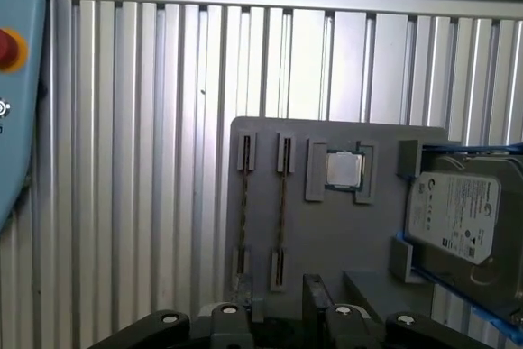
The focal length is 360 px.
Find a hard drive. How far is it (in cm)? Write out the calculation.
Position in the image: (470, 219)
Endpoints: (472, 153), (472, 302)
Size in pixels = 302 − 153 = 149 px
Physical size ≈ 10.2 cm
Depth = focal length × physical size / size in pixels = 360 × 10.2 / 149 = 24.6 cm
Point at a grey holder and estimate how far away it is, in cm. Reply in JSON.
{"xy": [324, 237], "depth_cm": 34.3}
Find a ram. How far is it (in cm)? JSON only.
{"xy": [280, 208], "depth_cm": 33.8}
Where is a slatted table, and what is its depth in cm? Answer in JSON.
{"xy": [143, 192], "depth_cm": 34.6}
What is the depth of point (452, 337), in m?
0.10
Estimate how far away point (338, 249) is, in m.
0.34
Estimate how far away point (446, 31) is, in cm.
33.3
